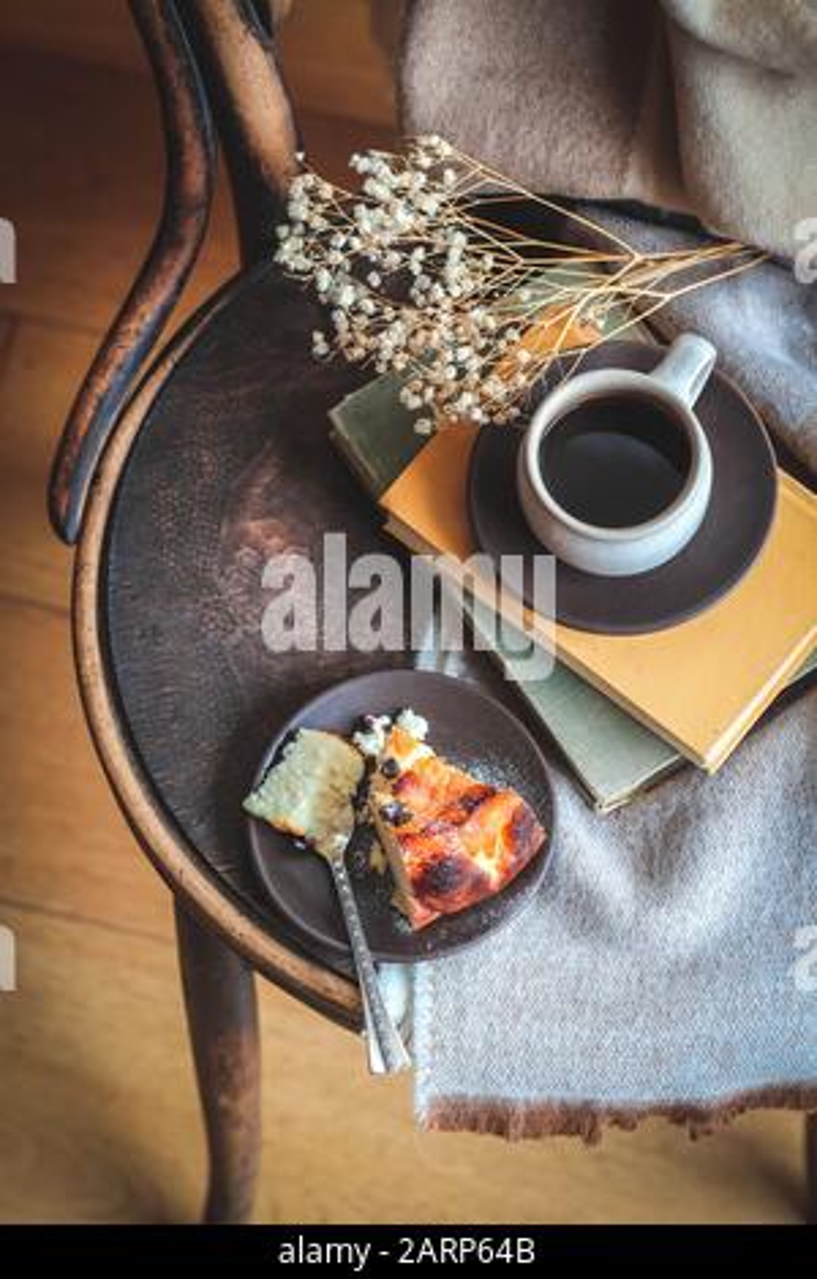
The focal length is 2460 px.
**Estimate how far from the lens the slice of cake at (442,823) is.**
114.2 cm

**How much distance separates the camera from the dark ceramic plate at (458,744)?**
119.0 cm

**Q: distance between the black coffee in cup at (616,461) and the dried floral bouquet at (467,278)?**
12.0 cm

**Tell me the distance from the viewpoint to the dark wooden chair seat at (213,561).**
124.4 cm

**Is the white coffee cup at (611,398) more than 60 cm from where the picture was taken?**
yes

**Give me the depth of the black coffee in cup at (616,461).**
116.2 cm

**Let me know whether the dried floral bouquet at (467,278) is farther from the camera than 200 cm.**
no

